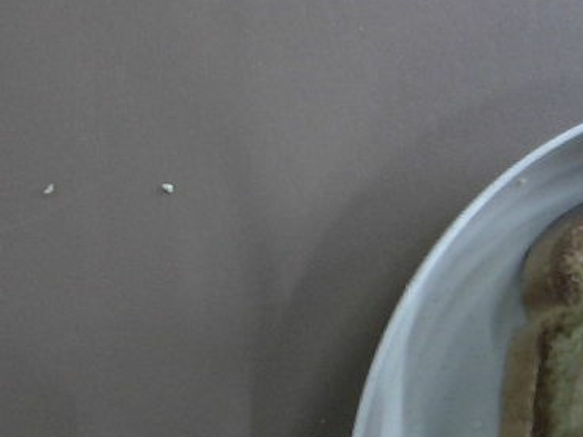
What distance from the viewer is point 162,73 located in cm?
17.5

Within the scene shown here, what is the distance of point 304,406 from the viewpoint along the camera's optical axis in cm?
17.9

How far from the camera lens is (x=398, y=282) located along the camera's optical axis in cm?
18.4

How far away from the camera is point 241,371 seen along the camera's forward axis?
17.6cm

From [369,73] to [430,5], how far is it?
25mm

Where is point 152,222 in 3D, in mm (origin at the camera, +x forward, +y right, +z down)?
(173, -33, 1)

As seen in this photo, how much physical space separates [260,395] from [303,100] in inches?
2.83

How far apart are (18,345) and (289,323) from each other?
0.205ft

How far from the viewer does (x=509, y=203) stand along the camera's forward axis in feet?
0.554

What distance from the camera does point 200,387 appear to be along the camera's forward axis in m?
0.174

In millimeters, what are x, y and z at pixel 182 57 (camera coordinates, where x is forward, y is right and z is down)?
(176, -26, -39)

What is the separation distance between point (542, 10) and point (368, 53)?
0.050m

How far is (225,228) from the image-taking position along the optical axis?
0.177 meters

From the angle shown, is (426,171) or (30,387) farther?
(426,171)

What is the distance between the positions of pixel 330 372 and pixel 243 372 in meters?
0.021

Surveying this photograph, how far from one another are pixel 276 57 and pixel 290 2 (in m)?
0.015

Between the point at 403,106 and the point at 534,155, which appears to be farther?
the point at 403,106

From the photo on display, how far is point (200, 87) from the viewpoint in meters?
0.177

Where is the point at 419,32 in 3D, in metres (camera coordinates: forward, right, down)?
(0.188, 0.033, -0.048)

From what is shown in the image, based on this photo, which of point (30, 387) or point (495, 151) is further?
point (495, 151)

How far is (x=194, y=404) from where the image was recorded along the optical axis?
17.4cm
